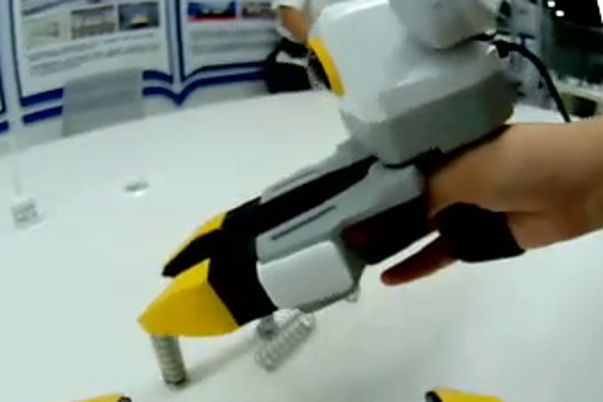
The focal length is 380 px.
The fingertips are 8 centimeters off the work surface.
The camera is 19 centimeters above the work surface.
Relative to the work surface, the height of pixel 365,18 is 20 centimeters.
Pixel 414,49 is 19 centimeters above the work surface.
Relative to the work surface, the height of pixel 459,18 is 20 centimeters.
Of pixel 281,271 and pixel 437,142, pixel 437,142 is higher.
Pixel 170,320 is 8 centimeters above the work surface.
